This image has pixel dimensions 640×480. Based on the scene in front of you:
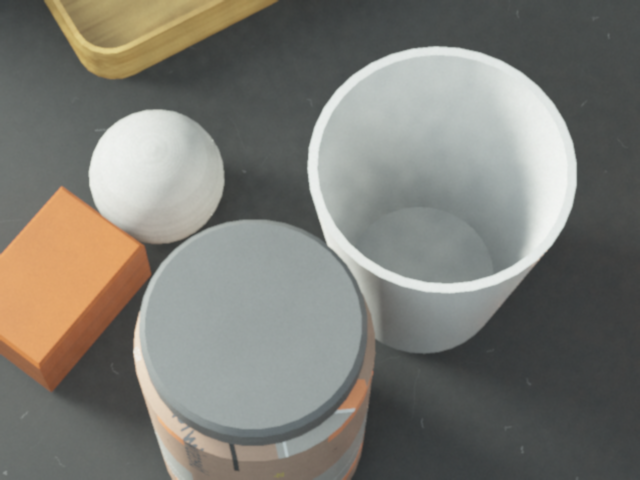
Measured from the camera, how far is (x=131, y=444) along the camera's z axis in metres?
0.638

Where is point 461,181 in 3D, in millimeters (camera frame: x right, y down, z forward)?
(55, -23, 647)

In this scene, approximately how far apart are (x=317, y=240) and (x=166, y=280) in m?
0.049

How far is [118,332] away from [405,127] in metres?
0.141

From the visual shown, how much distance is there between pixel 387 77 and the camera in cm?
58.3

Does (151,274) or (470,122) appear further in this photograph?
(151,274)

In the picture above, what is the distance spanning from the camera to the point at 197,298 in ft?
1.700

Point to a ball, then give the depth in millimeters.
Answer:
[157,176], 624 millimeters

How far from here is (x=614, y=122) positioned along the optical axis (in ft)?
2.264

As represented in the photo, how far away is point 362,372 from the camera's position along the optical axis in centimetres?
52.8

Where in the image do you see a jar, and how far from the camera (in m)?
(256, 356), 0.512 m

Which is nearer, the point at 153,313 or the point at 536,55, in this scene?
the point at 153,313

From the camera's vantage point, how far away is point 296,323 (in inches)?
20.30

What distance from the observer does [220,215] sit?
2.208 ft

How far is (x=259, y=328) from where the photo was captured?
515mm

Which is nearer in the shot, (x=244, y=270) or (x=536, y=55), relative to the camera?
(x=244, y=270)

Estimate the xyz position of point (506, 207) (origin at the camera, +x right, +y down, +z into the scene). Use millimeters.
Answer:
(71, -12, 632)

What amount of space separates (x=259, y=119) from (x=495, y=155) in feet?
0.382
